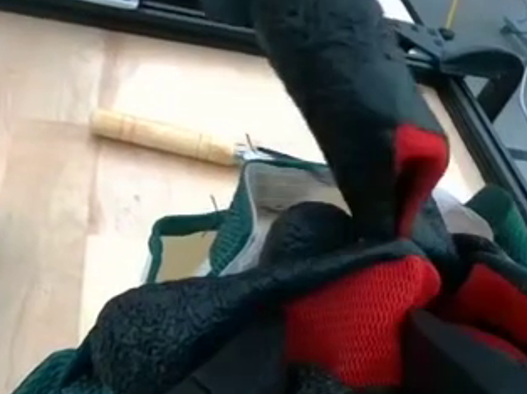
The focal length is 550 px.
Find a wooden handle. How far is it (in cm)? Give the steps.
Location: (120, 126)
Endpoints: (91, 120), (236, 154)
Apparent size = √((236 - 91)² + (154 - 120)²) = 149 px
True size ≈ 9.3 cm
Depth = focal length · true size / apparent size = 550 · 9.3 / 149 = 34.3 cm
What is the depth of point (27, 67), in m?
0.367
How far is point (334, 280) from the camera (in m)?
0.100
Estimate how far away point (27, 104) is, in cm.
34.4
